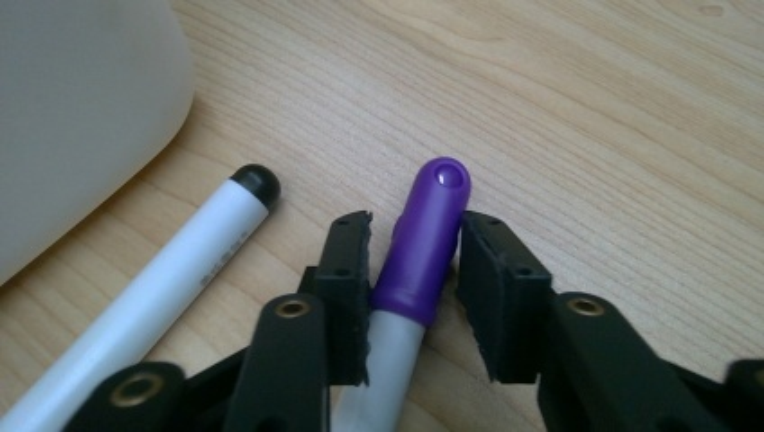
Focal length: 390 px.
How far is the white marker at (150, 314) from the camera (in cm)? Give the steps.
True size ~ 1.4 cm
Edges: (124, 290), (165, 329)
Apparent size = sqrt((165 - 124)**2 + (329 - 290)**2) = 57 px
Depth = focal length * true size / apparent size = 390 * 1.4 / 57 = 9.6 cm
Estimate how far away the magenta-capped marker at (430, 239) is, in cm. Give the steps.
True size ~ 1.4 cm
Edges: (394, 227), (454, 247)
Apparent size = sqrt((454 - 394)**2 + (247 - 227)**2) = 63 px
Depth = focal length * true size / apparent size = 390 * 1.4 / 63 = 8.7 cm
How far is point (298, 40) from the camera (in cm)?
14.7
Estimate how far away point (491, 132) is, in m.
0.13
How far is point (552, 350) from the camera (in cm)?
6.5
